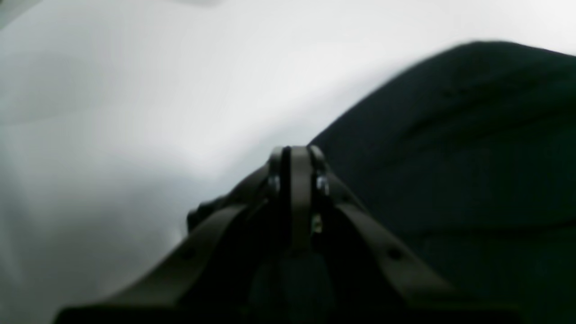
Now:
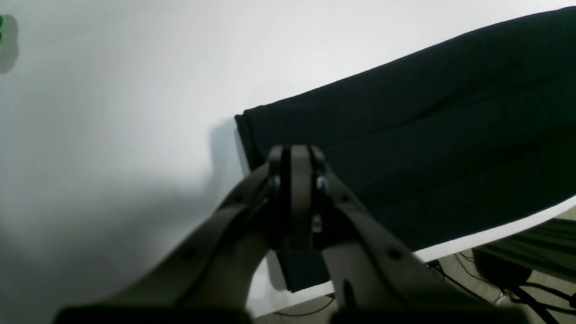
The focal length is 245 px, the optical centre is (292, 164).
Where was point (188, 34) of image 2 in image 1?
[172, 132]
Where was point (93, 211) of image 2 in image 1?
[35, 305]
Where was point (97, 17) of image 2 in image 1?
[84, 97]
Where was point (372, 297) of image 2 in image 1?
on the gripper
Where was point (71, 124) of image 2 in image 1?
[32, 205]
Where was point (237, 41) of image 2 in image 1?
[221, 148]
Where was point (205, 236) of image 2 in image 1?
on the gripper
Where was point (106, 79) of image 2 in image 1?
[79, 164]
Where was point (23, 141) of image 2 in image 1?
out of view
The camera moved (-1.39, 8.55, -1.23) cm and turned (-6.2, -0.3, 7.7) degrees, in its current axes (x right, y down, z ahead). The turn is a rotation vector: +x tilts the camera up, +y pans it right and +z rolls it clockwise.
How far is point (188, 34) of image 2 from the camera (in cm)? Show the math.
In image 1: (172, 132)
Lens distortion: small
Without the rotation = (172, 132) rotated by (6.2, 0.3, -7.7) degrees = (167, 121)
Shift in y = 121 - 34 = 87 px
Pixels from centre = 121 - 164 = -43 px
Depth = (focal length * move down - pixels from centre * move ahead) / shift = (245 * 8.55 - (-43) * (-1.23)) / 87 = (2094.75 - 52.89) / 87 = 2041.86 / 87 = 23.5 cm
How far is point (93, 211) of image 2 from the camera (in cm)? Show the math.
In image 1: (35, 305)
Lens distortion: too large to triangulate
Depth ≈ 23.8 cm
